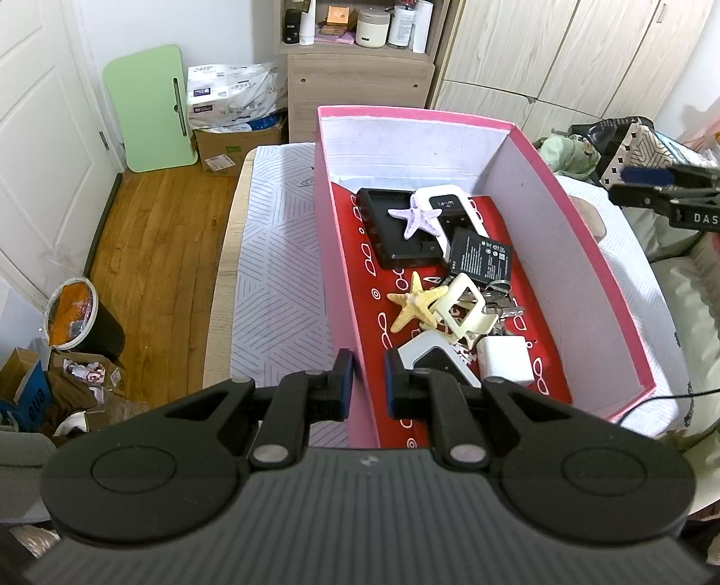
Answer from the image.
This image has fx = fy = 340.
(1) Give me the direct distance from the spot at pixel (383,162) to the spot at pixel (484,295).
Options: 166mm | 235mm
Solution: 166mm
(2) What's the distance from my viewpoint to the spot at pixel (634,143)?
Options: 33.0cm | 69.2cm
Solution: 69.2cm
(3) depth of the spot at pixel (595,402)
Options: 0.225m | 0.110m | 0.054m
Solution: 0.225m
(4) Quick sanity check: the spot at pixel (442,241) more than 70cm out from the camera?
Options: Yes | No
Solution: No
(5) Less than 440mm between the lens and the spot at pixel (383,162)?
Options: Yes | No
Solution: Yes
